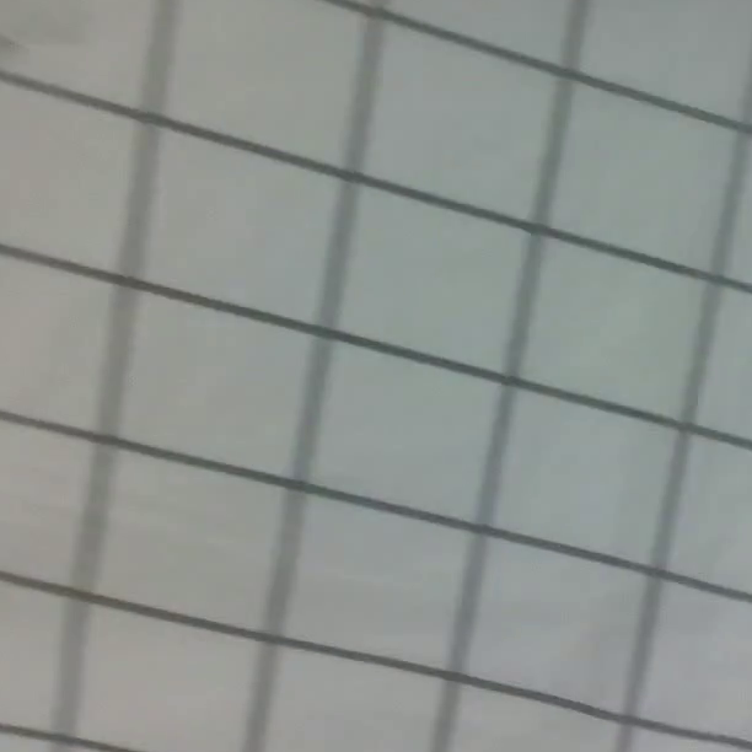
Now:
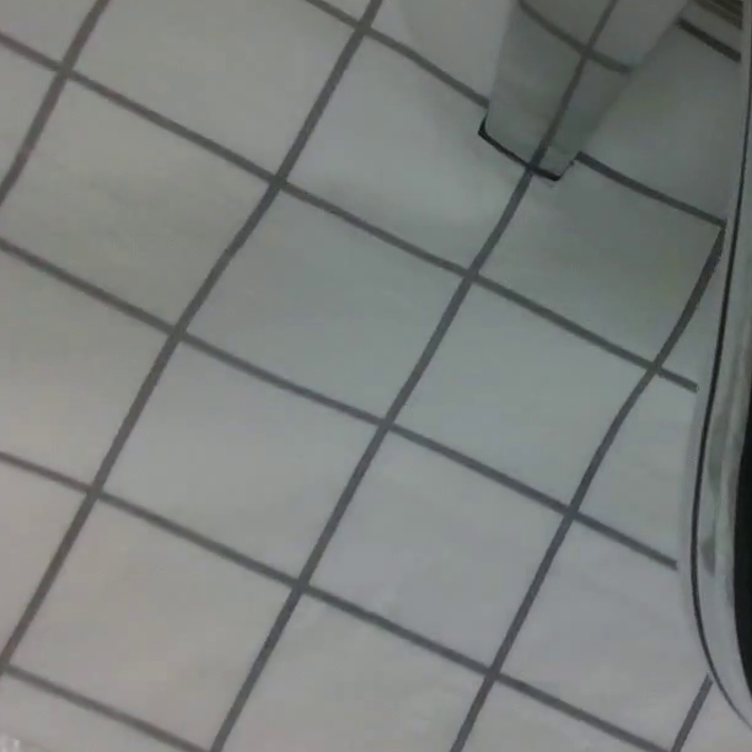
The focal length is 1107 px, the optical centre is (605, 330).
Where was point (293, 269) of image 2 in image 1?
out of view
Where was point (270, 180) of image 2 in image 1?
out of view
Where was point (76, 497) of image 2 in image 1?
out of view
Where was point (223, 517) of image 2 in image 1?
out of view
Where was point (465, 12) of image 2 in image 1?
out of view
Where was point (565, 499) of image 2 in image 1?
out of view
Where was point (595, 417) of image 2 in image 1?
out of view
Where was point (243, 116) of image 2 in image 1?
out of view
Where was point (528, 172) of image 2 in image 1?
out of view
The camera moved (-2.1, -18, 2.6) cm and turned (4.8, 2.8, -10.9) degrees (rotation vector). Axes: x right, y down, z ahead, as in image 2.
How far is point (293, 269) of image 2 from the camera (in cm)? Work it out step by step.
Same point in image 1: out of view, so can't triangulate
Estimated depth ~ 24.4 cm
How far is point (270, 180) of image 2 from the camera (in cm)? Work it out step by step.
Same point in image 1: out of view, so can't triangulate
Estimated depth ~ 24.6 cm
